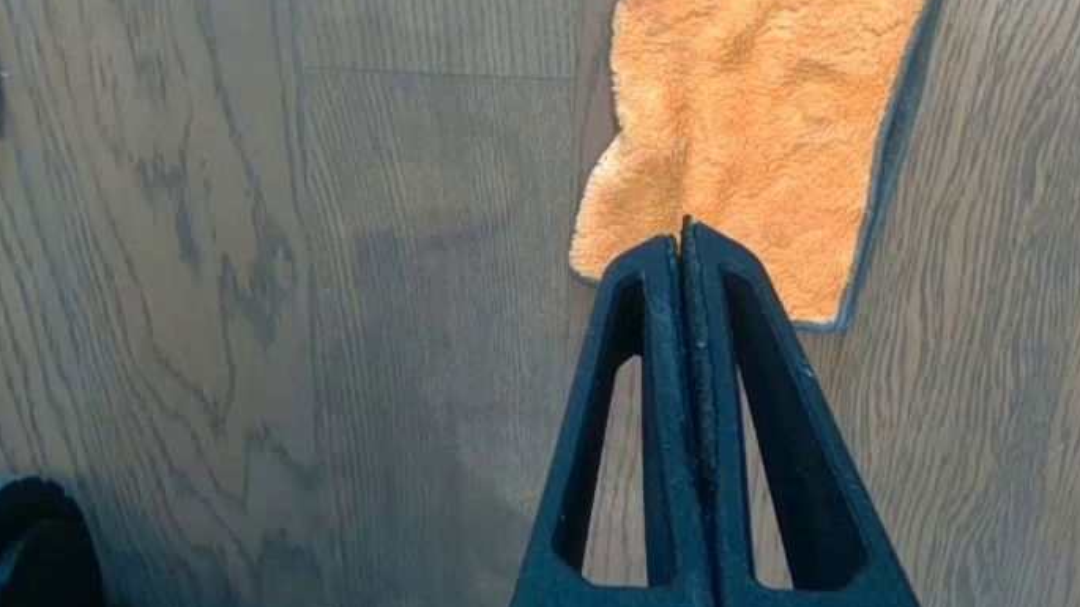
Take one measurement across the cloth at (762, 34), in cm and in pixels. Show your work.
Actual size: about 12.9 cm
Opposite edges: (616, 3), (906, 65)
Size in pixels = sqrt((906 - 616)^2 + (65 - 3)^2) = 297 px
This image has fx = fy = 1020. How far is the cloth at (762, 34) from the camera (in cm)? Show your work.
Depth = focal length * actual size / size in pixels = 1020 * 12.9 / 297 = 44.3 cm
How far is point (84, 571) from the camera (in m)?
0.537
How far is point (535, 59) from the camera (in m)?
0.461
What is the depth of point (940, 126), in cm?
46.6
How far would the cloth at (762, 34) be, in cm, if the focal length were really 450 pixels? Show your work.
Depth = focal length * actual size / size in pixels = 450 * 12.9 / 297 = 19.5 cm
